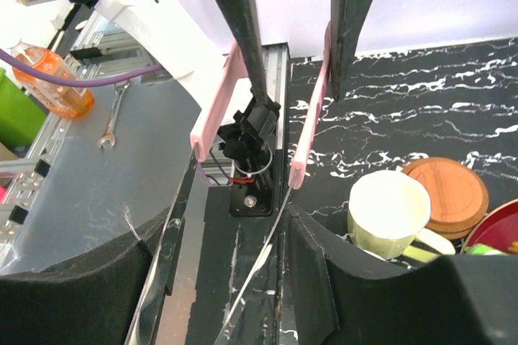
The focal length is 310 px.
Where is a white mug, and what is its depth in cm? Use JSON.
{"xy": [388, 204], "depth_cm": 33.6}
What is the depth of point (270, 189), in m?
0.505
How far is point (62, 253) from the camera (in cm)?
54.1
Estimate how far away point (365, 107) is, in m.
0.550
